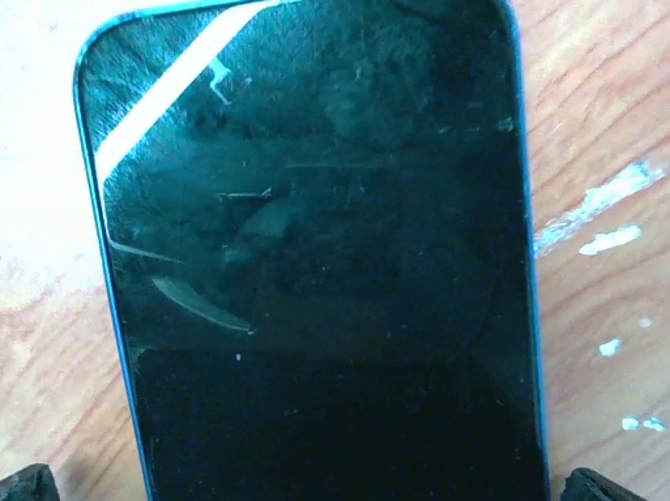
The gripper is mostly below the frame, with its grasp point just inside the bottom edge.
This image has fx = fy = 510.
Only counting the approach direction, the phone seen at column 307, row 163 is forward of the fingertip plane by 16 millimeters.
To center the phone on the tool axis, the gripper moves 0 millimeters to the left and 56 millimeters up.
